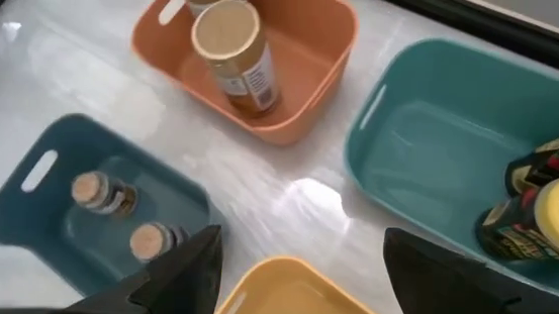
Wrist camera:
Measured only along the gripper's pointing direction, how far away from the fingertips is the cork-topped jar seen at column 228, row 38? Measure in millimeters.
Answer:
About 201 millimeters, forward only.
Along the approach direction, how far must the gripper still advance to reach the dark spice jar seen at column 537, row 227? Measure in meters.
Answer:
About 0.088 meters.
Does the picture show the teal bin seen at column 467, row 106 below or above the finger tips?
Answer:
In the picture, the teal bin seen at column 467, row 106 is above the finger tips.
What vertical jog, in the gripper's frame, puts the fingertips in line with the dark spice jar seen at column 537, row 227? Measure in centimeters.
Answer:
The TCP, moving up or down in the gripper's frame to center on the dark spice jar seen at column 537, row 227, needs to go 4.3 centimeters down.
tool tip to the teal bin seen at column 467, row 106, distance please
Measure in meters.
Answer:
The teal bin seen at column 467, row 106 is 0.280 meters away.
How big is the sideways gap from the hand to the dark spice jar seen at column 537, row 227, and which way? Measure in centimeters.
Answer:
From here, 15.7 centimeters to the right.
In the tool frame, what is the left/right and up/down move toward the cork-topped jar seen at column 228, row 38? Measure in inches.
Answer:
You'd move 1.9 inches to the left and 2.9 inches up.
